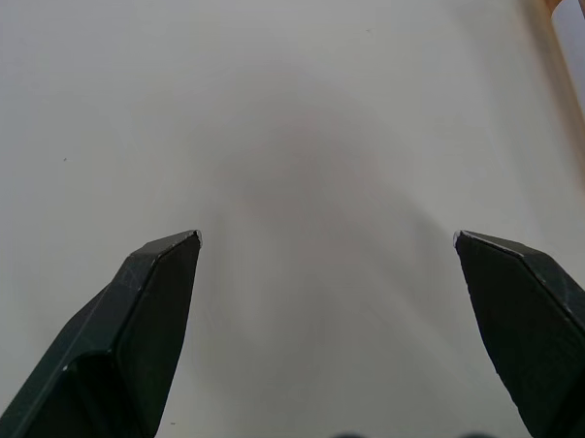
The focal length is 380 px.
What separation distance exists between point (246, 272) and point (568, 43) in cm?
14.4

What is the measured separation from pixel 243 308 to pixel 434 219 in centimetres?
7.2

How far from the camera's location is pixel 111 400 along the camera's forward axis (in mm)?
61

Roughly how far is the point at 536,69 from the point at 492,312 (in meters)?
0.11

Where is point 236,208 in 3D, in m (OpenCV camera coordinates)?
(-0.021, -0.004, 0.142)

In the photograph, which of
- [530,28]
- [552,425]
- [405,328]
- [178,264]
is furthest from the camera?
[530,28]

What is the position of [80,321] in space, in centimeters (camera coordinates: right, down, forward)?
(-3.5, 1.7, 6.3)

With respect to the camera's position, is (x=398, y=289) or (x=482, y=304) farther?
(x=398, y=289)

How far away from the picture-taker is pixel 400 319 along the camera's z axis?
0.393ft

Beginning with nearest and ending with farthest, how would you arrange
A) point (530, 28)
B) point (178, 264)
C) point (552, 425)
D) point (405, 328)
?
1. point (552, 425)
2. point (178, 264)
3. point (405, 328)
4. point (530, 28)

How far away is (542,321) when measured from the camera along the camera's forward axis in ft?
0.22

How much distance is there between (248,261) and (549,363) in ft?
0.30

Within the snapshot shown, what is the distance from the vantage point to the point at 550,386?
0.06 metres

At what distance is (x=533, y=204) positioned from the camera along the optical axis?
133mm

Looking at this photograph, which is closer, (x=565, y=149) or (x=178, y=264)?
(x=178, y=264)

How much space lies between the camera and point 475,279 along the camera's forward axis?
90 mm

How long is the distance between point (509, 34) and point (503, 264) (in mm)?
120

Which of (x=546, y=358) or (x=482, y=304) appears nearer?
(x=546, y=358)

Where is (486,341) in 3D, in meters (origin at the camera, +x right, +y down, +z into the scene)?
(0.044, 0.028, 0.084)

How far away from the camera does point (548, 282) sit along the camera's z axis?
6.6 centimetres

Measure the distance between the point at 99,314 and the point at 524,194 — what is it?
13.7cm

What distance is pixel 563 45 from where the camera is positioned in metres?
0.14

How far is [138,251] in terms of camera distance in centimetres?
7.8
